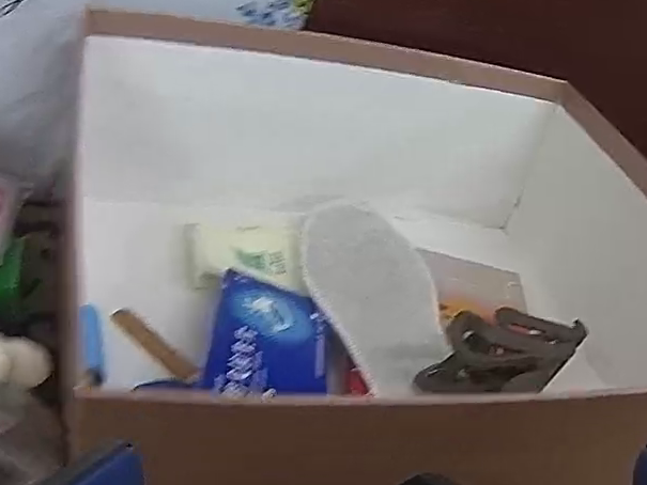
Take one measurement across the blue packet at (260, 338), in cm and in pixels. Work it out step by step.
True size ≈ 5.3 cm
Opposite edges: (213, 328), (326, 353)
Apparent size = √((326 − 213)² + (353 − 328)²) = 116 px
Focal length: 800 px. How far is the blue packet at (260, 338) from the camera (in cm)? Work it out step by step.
Distance = focal length × true size / apparent size = 800 × 5.3 / 116 = 36.6 cm
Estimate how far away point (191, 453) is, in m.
0.201
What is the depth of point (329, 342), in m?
0.384
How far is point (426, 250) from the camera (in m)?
0.464
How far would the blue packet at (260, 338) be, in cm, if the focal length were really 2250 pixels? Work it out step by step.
Distance = focal length × true size / apparent size = 2250 × 5.3 / 116 = 102.8 cm
